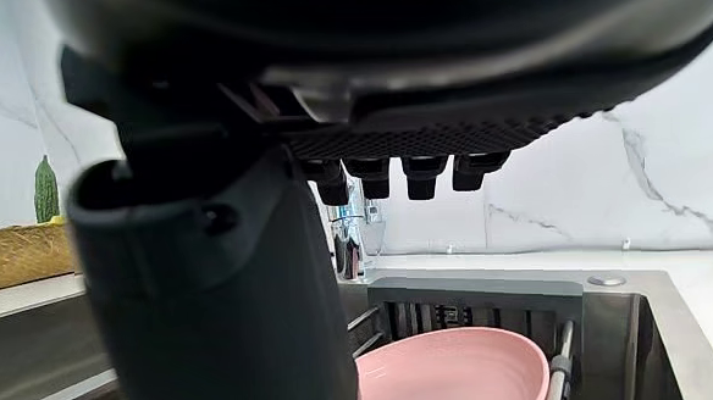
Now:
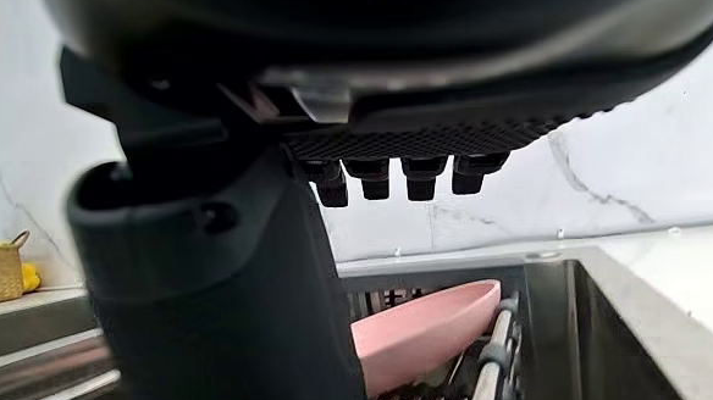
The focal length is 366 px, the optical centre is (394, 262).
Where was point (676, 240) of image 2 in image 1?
out of view
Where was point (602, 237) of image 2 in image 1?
[672, 252]
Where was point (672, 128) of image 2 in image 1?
out of view
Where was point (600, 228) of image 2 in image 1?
[670, 241]
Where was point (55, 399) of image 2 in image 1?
hidden
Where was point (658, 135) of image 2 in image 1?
out of view
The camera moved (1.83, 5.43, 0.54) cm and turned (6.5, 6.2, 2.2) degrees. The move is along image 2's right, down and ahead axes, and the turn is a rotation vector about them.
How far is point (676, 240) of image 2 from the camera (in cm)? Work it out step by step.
In image 1: out of view, so can't triangulate
Depth by eye ≈ 37.3 cm
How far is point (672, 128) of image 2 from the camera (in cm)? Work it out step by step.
In image 1: out of view, so can't triangulate
Depth by eye ≈ 39.8 cm
